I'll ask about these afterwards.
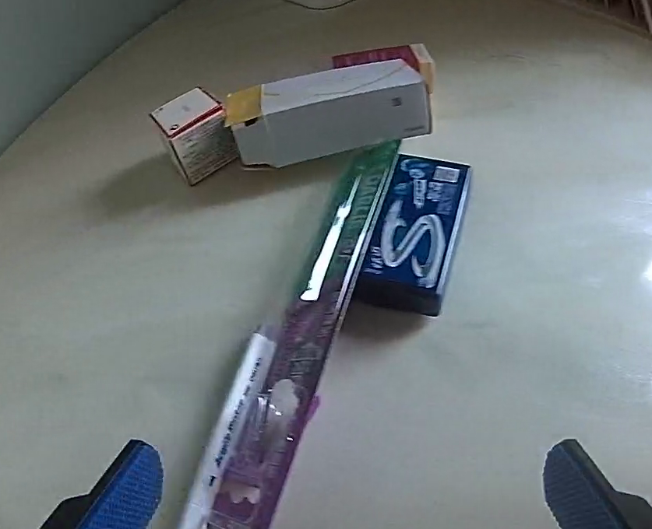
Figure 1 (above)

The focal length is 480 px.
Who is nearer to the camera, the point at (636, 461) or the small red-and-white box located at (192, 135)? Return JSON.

{"estimate": "point at (636, 461)"}

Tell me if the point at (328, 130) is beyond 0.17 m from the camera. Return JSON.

{"estimate": true}

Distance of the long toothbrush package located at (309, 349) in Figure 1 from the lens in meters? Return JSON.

{"estimate_m": 0.210}

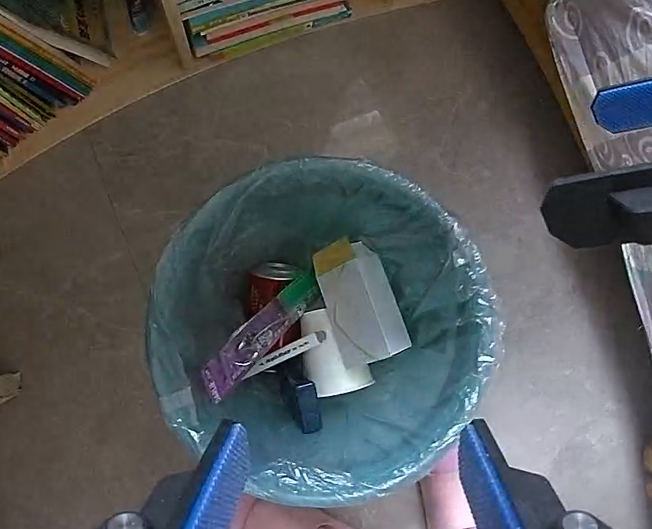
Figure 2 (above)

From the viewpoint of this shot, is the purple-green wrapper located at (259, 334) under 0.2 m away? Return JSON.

{"estimate": false}

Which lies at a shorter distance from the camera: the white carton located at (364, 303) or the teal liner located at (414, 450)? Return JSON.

{"estimate": "teal liner"}

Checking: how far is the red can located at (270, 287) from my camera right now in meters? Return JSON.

{"estimate_m": 0.497}

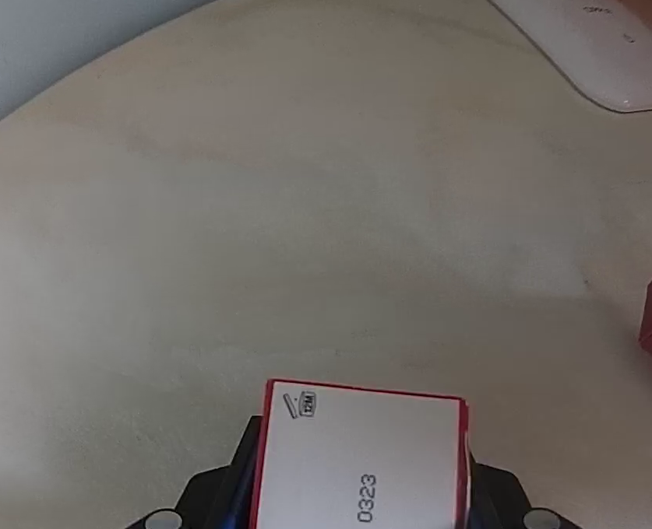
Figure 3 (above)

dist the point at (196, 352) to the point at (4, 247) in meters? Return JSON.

{"estimate_m": 0.106}

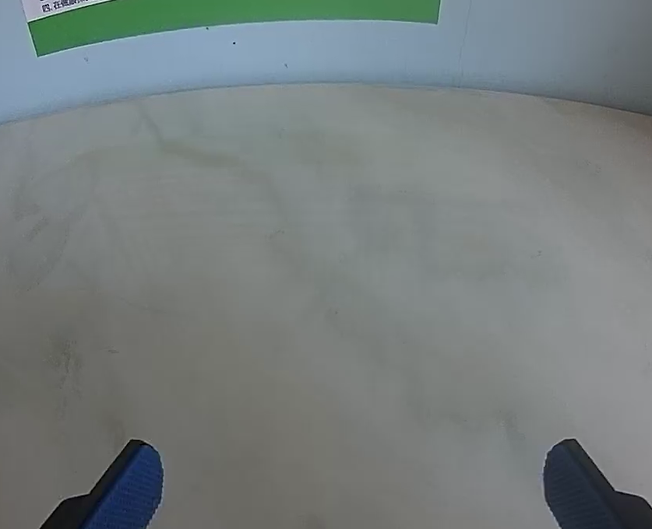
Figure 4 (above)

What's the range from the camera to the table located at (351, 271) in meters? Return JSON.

{"estimate_m": 0.355}

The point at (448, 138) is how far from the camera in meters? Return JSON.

{"estimate_m": 0.476}

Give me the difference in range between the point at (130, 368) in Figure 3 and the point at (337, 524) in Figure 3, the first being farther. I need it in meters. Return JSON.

{"estimate_m": 0.078}

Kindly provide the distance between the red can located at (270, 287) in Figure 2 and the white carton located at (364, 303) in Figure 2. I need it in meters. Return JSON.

{"estimate_m": 0.107}

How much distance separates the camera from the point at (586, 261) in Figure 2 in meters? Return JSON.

{"estimate_m": 0.636}

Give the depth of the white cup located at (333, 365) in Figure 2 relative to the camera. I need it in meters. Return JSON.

{"estimate_m": 0.464}

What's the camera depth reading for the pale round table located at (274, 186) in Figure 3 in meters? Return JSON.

{"estimate_m": 0.186}

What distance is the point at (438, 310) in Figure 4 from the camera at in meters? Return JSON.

{"estimate_m": 0.326}

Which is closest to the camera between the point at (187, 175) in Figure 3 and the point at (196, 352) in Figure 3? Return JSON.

{"estimate": "point at (196, 352) in Figure 3"}

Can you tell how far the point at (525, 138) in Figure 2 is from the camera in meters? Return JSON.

{"estimate_m": 0.642}

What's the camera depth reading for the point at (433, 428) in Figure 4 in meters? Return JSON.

{"estimate_m": 0.266}

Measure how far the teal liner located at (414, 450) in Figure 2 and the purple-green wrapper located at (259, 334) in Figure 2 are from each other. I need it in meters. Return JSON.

{"estimate_m": 0.181}

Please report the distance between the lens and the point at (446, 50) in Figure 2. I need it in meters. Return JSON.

{"estimate_m": 0.640}

